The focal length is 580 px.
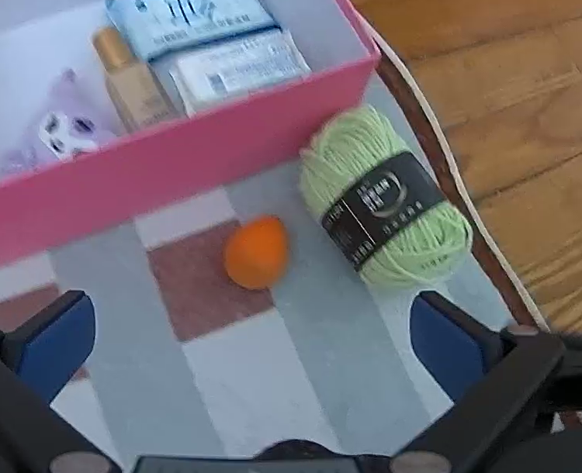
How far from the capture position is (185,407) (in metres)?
0.360

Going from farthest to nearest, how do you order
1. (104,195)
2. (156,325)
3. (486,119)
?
(486,119) → (156,325) → (104,195)

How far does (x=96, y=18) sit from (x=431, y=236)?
0.325m

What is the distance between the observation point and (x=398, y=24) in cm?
50.2

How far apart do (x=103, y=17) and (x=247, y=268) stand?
25.5cm

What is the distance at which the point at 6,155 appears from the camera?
0.392 m

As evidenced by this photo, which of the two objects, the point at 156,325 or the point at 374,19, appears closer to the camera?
the point at 156,325

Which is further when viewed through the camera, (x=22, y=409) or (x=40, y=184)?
(x=40, y=184)

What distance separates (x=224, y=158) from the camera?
37.3cm

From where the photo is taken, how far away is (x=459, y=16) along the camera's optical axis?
520 mm

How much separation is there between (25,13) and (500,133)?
16.53 inches

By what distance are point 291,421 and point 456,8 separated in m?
0.410

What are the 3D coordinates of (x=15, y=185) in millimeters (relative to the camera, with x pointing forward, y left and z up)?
(282, 145, 24)

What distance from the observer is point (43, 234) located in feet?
1.159

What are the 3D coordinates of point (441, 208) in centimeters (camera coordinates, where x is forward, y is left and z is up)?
(35.1, -9.4, 1.6)

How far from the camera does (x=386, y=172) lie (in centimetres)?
35.4

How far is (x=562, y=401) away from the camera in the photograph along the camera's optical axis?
3.50 inches

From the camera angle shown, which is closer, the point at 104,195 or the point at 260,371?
the point at 104,195

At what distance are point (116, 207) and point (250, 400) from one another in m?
0.153

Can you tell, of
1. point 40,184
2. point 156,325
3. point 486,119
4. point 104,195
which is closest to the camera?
point 40,184

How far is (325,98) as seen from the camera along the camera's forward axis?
1.175ft

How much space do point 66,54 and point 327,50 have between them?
0.213m

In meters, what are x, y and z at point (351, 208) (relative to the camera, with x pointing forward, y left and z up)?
(0.360, -0.037, 0.017)
